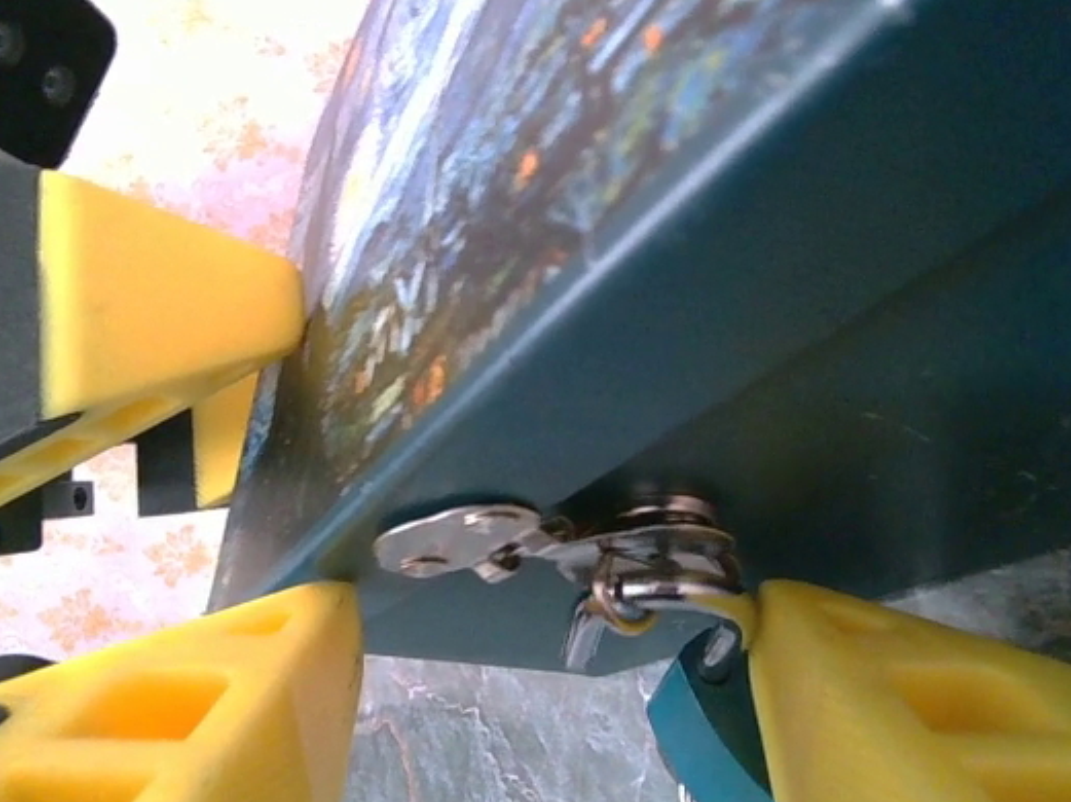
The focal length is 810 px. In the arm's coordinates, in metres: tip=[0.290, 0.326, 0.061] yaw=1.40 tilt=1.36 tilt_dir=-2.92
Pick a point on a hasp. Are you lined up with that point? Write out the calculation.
Hasp: pixel (473, 541)
Spot straight below the gripper: (556, 618)
Gap right in the picture: about 0.013 m, after correcting for the viewing angle (in raw pixels, the point is left of the landing spot)
Gap up in the picture: about 0.002 m
Picture right, in the arm's axes = (cos(yaw), sin(yaw)) = (cos(1.40), sin(1.40)) = (0.170, 0.985)
Picture up, in the arm's axes = (-sin(yaw), cos(yaw)) = (-0.985, 0.170)
Move = gap right * picture right + gap up * picture up = 0.013 * (0.170, 0.985) + 0.002 * (-0.985, 0.170) = (0.000, 0.013) m
New position = tip + move = (0.290, 0.326) + (0.000, 0.013) = (0.290, 0.339) m
Distance to move = sqrt(0.000^2 + 0.013^2) = 0.013 m
Lined up (within 0.02 m)? 0.013 < 0.02, so yes
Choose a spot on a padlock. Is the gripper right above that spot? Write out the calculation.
Padlock: pixel (708, 751)
Spot straight below the gripper: (556, 618)
Gap right in the picture: about -0.009 m, after correcting for the viewing angle (in raw pixels, the point is right of the landing spot)
Gap up in the picture: about -0.010 m
Picture right, in the arm's axes = (cos(yaw), sin(yaw)) = (cos(1.40), sin(1.40)) = (0.170, 0.985)
Picture up, in the arm's axes = (-sin(yaw), cos(yaw)) = (-0.985, 0.170)
Move = gap right * picture right + gap up * picture up = -0.009 * (0.170, 0.985) + (-0.010) * (-0.985, 0.170) = (0.008, -0.011) m
New position = tip + move = (0.290, 0.326) + (0.008, -0.011) = (0.298, 0.315) m
Distance to move = sqrt(0.008^2 + (-0.011)^2) = 0.014 m
Lined up (within 0.02 m)? 0.014 < 0.02, so yes
